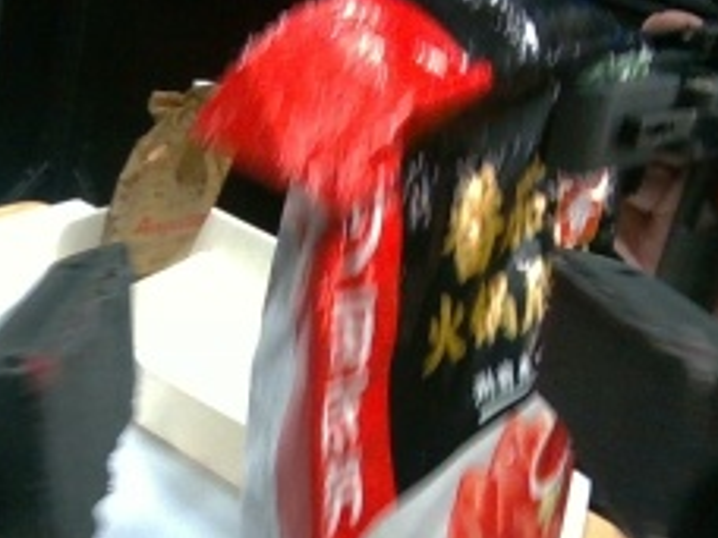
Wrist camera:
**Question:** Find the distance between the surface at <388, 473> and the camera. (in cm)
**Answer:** 17.0

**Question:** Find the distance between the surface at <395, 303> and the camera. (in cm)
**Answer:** 15.9

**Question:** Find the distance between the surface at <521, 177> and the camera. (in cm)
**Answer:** 17.9

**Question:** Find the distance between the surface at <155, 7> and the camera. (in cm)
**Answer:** 133.0

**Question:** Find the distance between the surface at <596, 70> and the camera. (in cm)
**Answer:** 17.5

